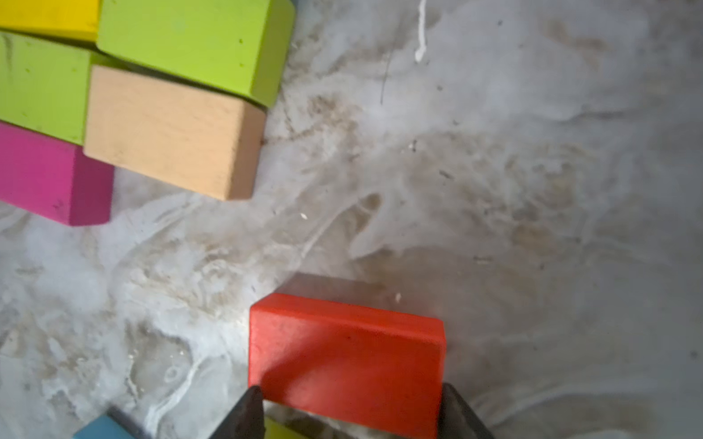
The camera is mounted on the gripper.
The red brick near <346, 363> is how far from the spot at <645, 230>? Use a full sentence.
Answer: As the crow flies, the spot at <645, 230> to the red brick near <346, 363> is 8.7 centimetres.
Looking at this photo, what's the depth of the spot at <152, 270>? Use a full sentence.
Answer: From the look of it, the spot at <152, 270> is 12.0 centimetres from the camera.
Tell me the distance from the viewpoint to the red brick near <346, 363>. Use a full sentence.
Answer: Relative to the camera, the red brick near <346, 363> sits at a depth of 8.6 centimetres.
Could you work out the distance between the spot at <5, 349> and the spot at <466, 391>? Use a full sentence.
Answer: Between the spot at <5, 349> and the spot at <466, 391>, the distance is 21.3 centimetres.
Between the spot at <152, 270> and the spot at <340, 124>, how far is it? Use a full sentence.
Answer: The distance separating the spot at <340, 124> and the spot at <152, 270> is roughly 9.2 centimetres.
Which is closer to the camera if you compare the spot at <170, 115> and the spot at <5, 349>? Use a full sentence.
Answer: Looking at the spot at <170, 115> and the spot at <5, 349>, the camera sits closer to the spot at <170, 115>.
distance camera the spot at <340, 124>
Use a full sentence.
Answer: Along the camera's viewing axis, the spot at <340, 124> is 9.8 centimetres out.
